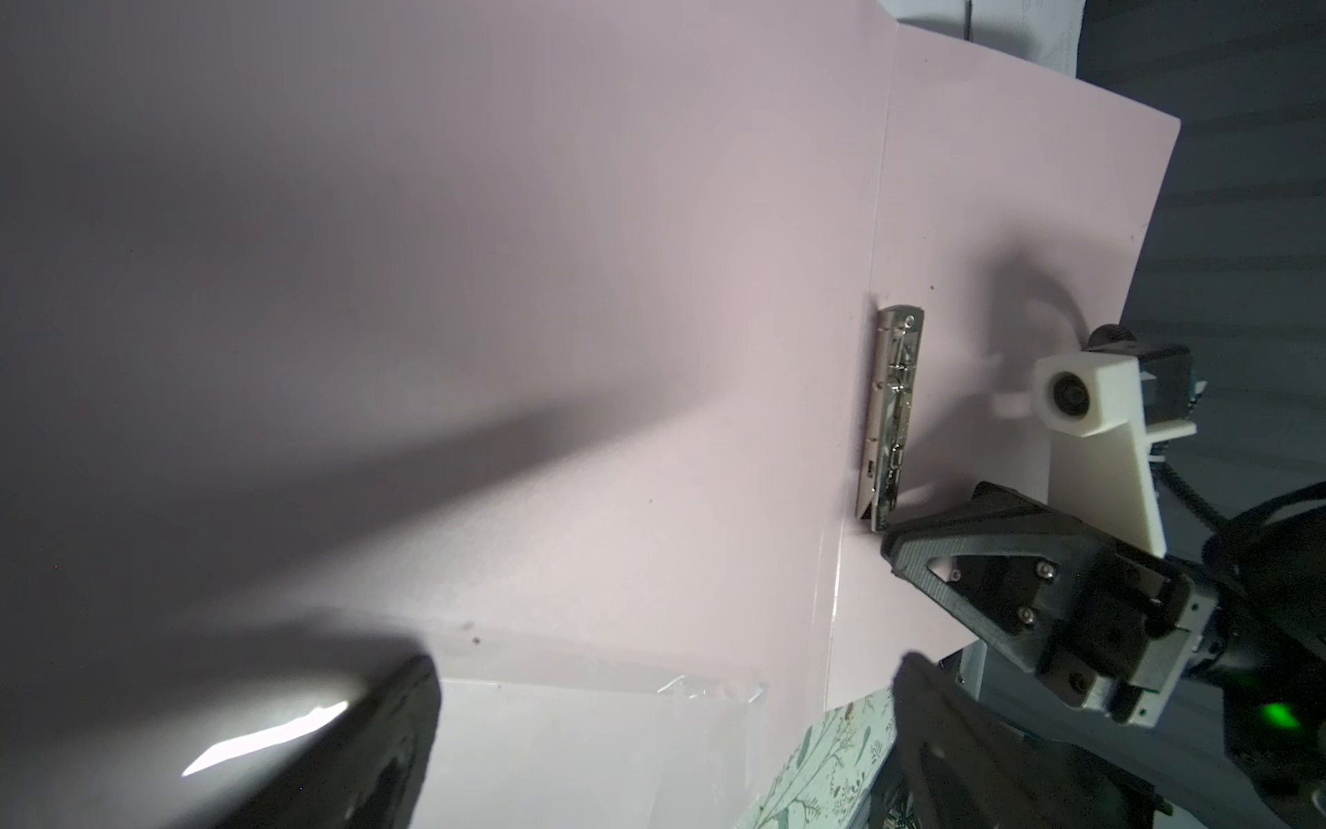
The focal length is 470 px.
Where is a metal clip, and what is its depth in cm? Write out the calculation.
Position in the image: (900, 320)
Opposite edges: (876, 532), (901, 306)
Span in pixels = √((901 - 876)² + (532 - 306)²) = 227 px
Actual span ≈ 9.9 cm
Distance from the camera = focal length · actual span / span in pixels = 470 · 9.9 / 227 = 20.5 cm
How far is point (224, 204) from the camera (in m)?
0.064
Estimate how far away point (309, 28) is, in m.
0.066
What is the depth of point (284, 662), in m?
0.079
